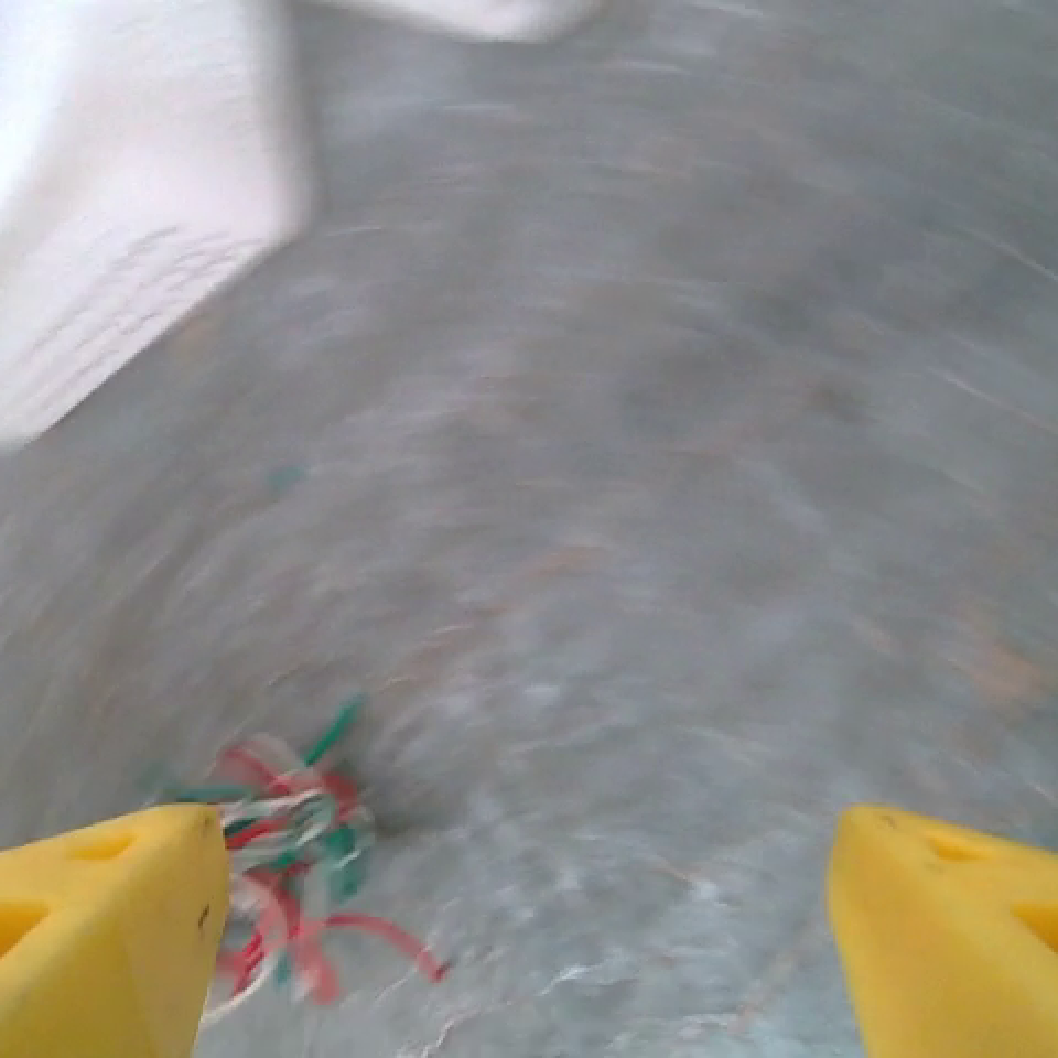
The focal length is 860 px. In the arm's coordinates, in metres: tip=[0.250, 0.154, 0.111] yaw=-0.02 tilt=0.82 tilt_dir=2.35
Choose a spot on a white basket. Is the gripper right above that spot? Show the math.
White basket: at (42, 175)
Going straight down, the gripper lands at: (836, 727)
Offset right in the image ≈ -0.140 m
Offset up in the image ≈ 0.121 m
Image right, in the arm's axes = (cos(yaw), sin(yaw)) = (cos(-0.02), sin(-0.02)) = (1.000, -0.020)
Image up, in the arm's axes = (-sin(yaw), cos(yaw)) = (0.020, 1.000)
Move = offset right × image right + offset up × image up = -0.140 × (1.000, -0.020) + 0.121 × (0.020, 1.000) = (-0.138, 0.124) m
Target = tip + move = (0.250, 0.154) + (-0.138, 0.124) = (0.112, 0.278) m
Length of the move = √((-0.138)² + 0.124²) = 0.186 m
Lined up (within 0.02 m)? 0.186 ≥ 0.02, so no
